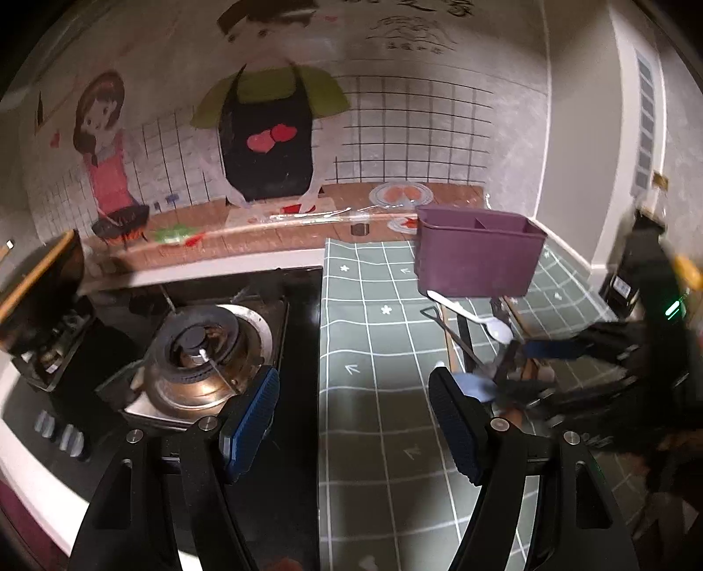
Prompt: Depth to the spot at (496,291), please. A rough figure will do.
Response: 36 cm

Prompt: Is it the spot at (295,445) or the spot at (356,338) that's closer to the camera?
Response: The spot at (295,445)

Prompt: Is the spot at (244,205) more than 60 cm from where the picture was taken? Yes or no?
Response: No

Prompt: Of the spot at (302,75) and the spot at (222,435), which is a longer way from the camera?
Response: The spot at (302,75)

